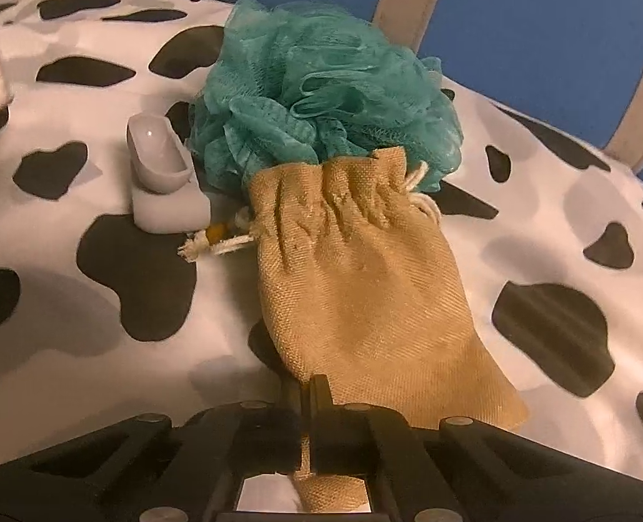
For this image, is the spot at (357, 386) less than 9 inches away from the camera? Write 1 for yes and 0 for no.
1
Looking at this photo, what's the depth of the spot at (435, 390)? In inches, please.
5.7
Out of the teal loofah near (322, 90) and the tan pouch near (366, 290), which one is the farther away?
teal loofah
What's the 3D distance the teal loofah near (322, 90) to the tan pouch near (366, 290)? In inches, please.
3.3
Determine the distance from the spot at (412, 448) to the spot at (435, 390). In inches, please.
2.7
